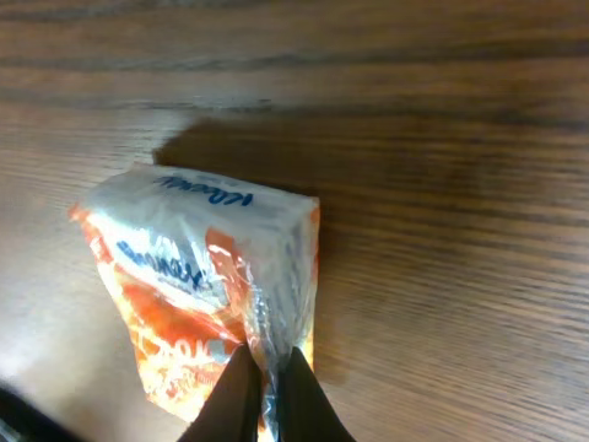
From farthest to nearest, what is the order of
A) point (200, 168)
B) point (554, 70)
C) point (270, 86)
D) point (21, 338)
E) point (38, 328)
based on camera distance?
point (21, 338) → point (38, 328) → point (200, 168) → point (270, 86) → point (554, 70)

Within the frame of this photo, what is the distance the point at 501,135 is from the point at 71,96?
0.340 feet

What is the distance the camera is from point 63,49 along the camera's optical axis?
0.096 meters

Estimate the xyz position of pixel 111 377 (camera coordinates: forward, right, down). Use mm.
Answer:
(212, -101, 86)

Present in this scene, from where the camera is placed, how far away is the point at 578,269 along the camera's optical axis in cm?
6.7

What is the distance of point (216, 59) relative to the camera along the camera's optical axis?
3.06 inches

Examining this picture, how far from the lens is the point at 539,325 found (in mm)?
76

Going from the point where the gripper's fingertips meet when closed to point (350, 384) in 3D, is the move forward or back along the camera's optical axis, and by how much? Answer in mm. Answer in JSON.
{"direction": "forward", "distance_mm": 18}

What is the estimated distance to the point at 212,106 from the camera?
3.31 inches

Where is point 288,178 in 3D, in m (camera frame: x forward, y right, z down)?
(0.085, -0.001, -0.009)

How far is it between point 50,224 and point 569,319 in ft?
0.540

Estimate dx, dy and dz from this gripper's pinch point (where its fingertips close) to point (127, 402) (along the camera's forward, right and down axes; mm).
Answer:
(126, -89, 69)

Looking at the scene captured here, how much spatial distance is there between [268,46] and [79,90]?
6.1 centimetres

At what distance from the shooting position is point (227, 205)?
3.43 inches

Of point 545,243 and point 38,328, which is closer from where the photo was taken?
point 545,243

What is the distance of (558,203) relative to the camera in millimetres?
63

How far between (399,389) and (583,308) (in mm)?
49

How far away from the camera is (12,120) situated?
0.125m

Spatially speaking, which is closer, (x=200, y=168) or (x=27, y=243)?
(x=200, y=168)

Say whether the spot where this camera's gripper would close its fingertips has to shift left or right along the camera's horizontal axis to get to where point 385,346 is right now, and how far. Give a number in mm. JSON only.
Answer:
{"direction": "right", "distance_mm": 29}

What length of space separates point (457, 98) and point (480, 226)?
0.023 m

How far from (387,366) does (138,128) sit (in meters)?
0.087

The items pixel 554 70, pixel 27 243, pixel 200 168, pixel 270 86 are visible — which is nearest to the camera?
pixel 554 70

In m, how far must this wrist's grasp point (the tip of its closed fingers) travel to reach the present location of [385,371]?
0.031

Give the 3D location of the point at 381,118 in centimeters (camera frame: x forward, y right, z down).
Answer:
(6.9, 1.5, -1.8)

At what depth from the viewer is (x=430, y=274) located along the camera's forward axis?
0.266ft
